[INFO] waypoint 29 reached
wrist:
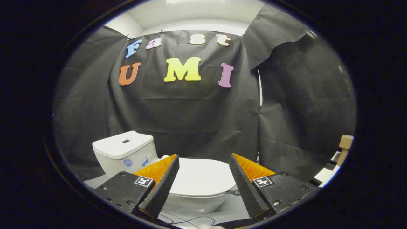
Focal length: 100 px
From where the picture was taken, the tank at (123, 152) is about 11.5 inches away.
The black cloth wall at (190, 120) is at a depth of 43.0 inches.
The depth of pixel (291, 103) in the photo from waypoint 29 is 24.6 inches.
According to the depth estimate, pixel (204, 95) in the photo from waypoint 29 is 41.8 inches from the camera.
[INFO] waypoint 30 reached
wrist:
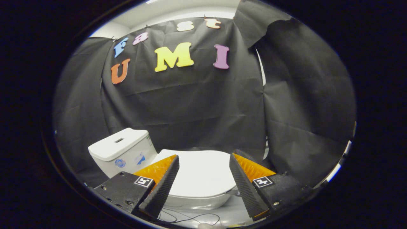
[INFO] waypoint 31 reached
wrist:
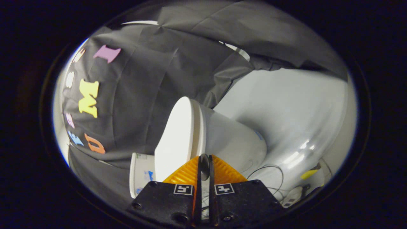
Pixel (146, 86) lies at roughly 30.4 inches from the camera.
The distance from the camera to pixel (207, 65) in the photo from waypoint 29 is 39.9 inches.
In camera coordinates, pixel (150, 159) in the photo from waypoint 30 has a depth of 18.8 inches.
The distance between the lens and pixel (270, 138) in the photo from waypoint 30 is 35.0 inches.
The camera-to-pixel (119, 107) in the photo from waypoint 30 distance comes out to 36.4 inches.
